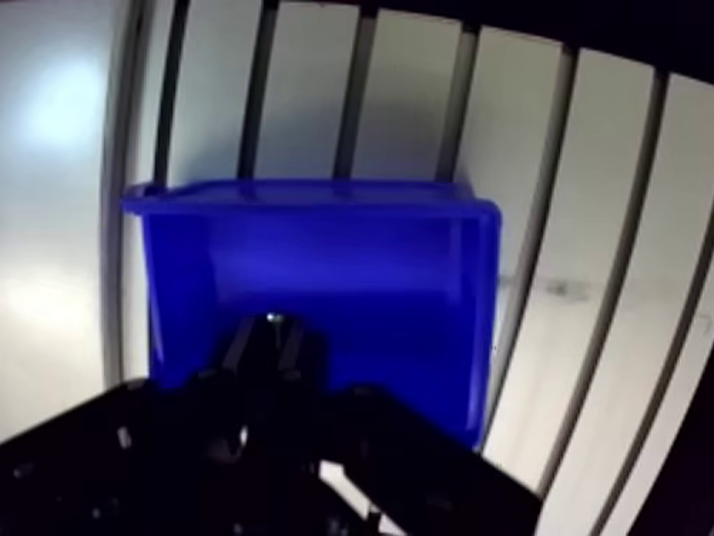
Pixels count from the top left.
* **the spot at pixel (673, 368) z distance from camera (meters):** 0.273
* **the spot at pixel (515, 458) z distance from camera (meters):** 0.300
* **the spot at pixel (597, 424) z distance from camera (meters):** 0.287
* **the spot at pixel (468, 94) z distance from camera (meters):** 0.251
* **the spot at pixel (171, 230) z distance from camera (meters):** 0.262
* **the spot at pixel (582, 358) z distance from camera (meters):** 0.277
